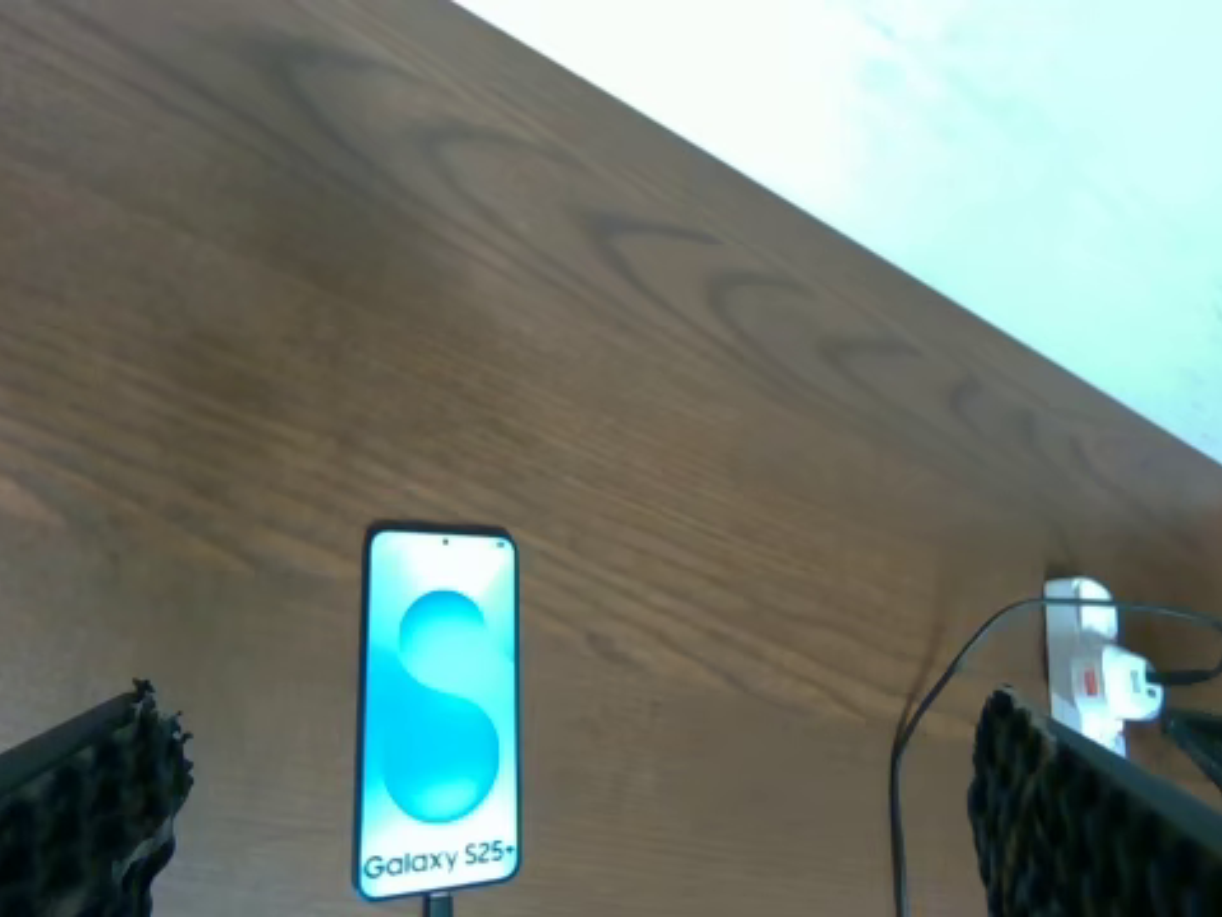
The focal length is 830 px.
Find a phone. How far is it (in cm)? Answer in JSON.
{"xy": [436, 767], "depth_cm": 36.7}
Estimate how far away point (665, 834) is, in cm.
42.6
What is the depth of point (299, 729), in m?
0.349
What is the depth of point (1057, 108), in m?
0.494
